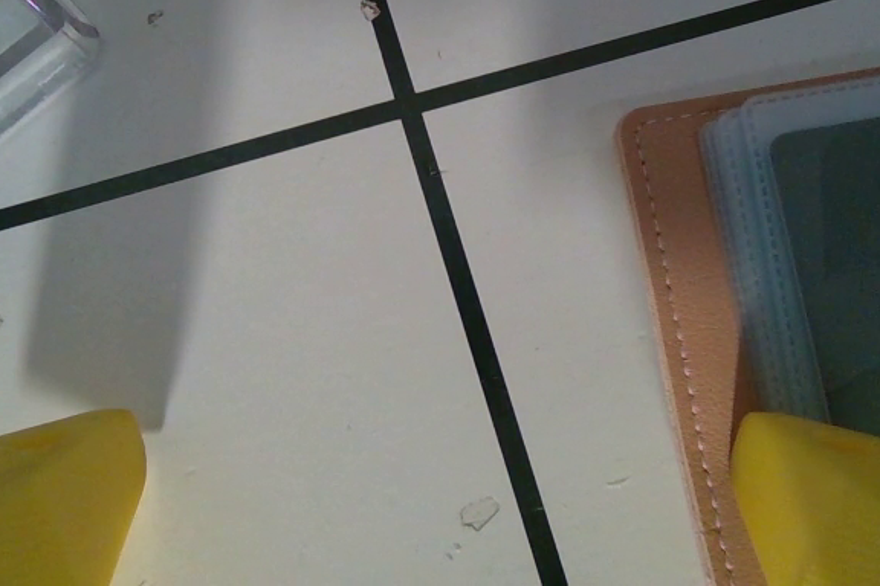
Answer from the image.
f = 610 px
Measured from the fingertips, the card holder at (672, 312) is 0.04 m away.
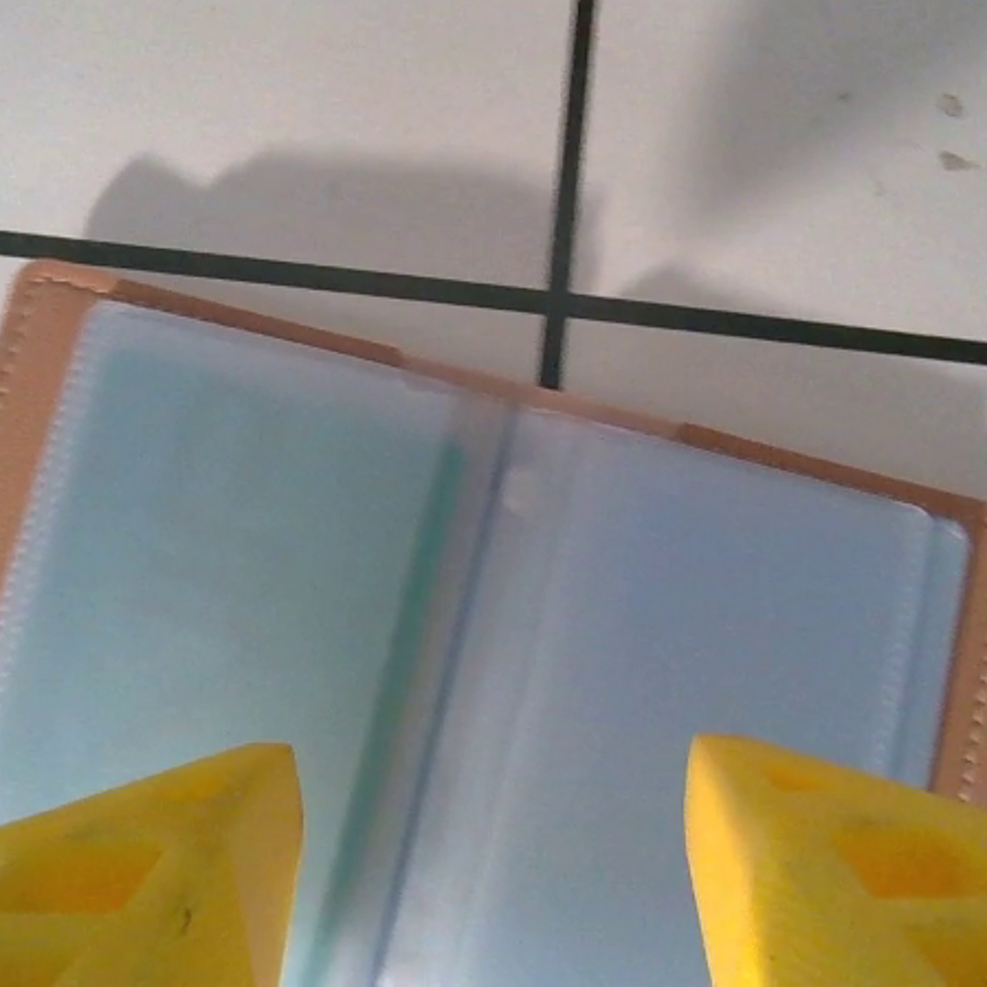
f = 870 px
Measured from the fingertips, the card holder at (451, 592) is 0.04 m away.
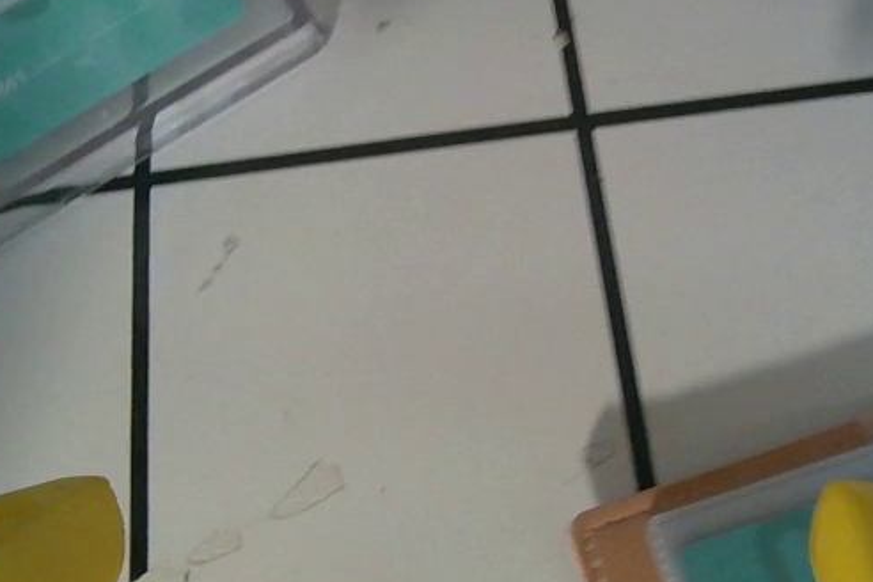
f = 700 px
Measured from the fingertips, the box at (50, 7) is 0.13 m away.
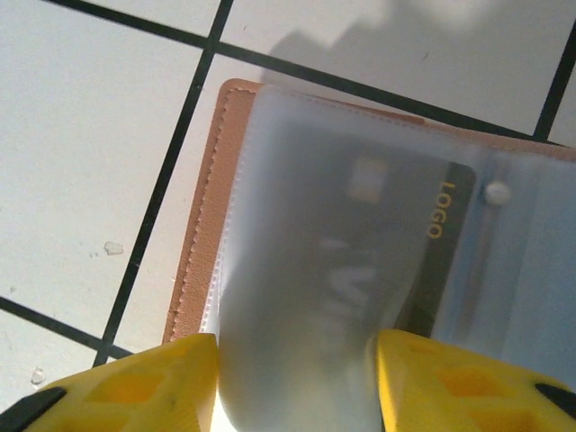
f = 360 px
Measured from the fingertips, the dark card at (441, 235) is 0.05 m away.
